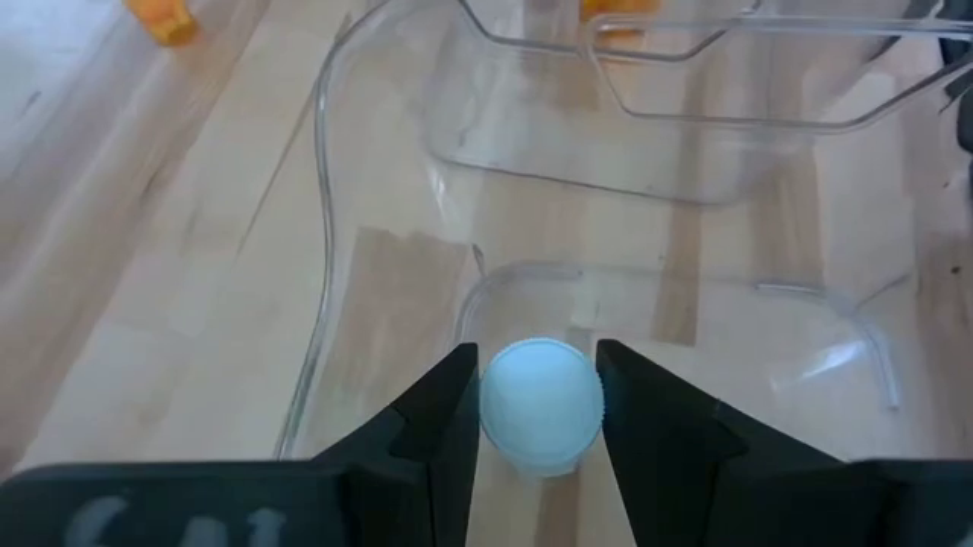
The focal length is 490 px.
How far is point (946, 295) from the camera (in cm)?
17.2
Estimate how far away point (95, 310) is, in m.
0.190
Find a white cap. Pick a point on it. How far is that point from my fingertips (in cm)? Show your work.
Where the fingertips would meet: at (536, 364), depth ≈ 11.0 cm
White cap: at (541, 397), depth ≈ 9.9 cm
Ahead = object depth − fingertip depth = 9.9 − 11.0 = -1.1 cm
Right of the fingertips ≈ 0.0 cm
Down from the fingertips ≈ 0.5 cm
Distance = √(ahead² + right² + down²) = √((-1.1)² + 0.0² + 0.5²) = 1.2 cm
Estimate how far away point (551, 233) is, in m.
0.192
